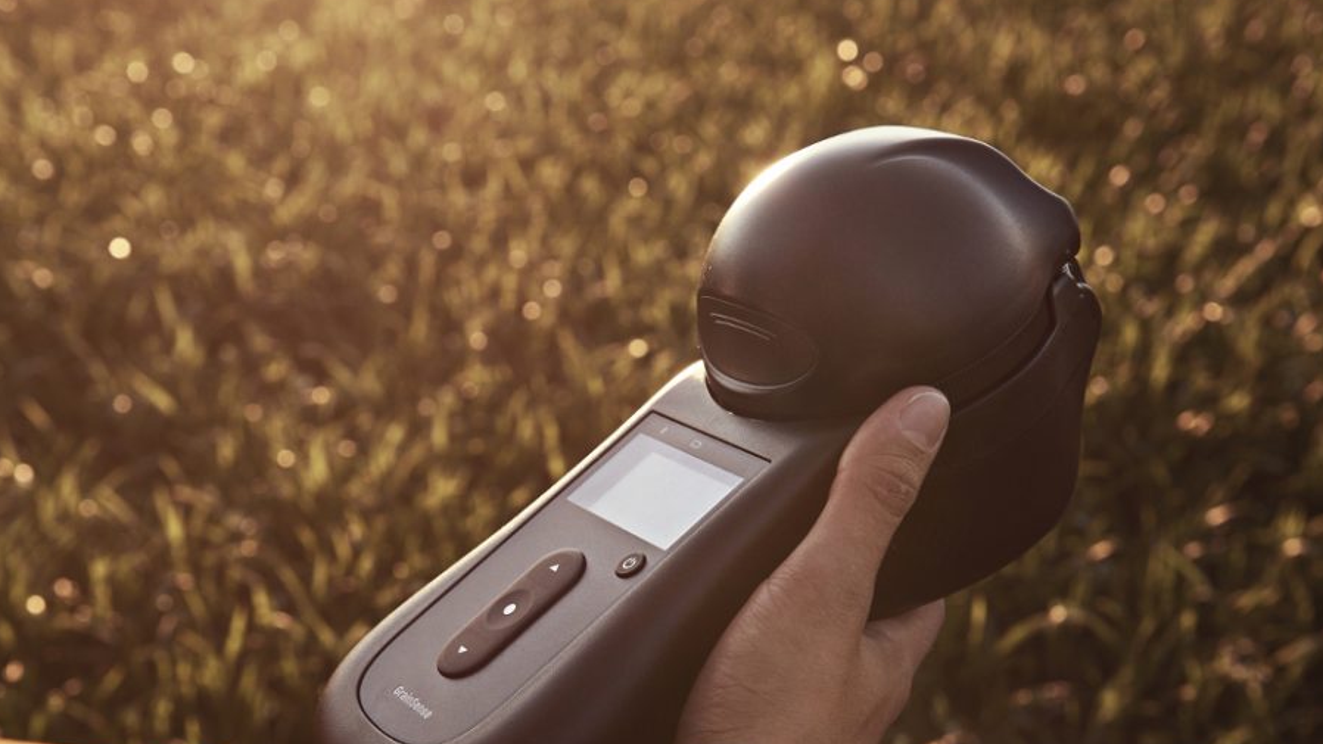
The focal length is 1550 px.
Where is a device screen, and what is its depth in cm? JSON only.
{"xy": [653, 489], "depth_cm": 44.7}
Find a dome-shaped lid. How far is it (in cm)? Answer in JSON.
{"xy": [880, 274], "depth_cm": 42.7}
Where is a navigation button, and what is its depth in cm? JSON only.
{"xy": [511, 612], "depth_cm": 42.5}
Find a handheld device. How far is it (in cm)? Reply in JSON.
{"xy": [746, 473], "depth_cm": 43.9}
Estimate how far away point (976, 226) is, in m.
0.431
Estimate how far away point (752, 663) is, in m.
0.409
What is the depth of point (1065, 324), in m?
0.448
